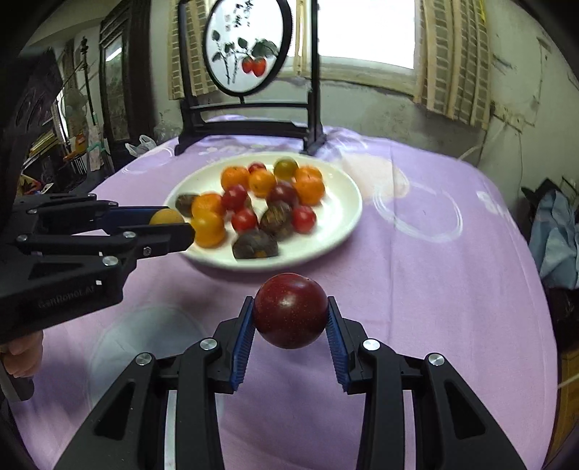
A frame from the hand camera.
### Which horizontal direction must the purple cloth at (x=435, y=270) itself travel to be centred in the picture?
left

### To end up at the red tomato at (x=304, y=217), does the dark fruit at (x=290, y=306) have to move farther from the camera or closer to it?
farther

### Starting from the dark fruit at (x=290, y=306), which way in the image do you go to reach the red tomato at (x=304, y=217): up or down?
up

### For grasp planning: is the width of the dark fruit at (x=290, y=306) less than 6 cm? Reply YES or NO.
YES

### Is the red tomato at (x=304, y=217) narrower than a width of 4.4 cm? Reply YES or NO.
YES

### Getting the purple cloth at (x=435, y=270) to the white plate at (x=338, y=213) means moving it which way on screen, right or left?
left

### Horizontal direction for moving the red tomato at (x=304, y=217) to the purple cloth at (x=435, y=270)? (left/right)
right

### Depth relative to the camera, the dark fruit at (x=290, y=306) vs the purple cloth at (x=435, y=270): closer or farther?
closer

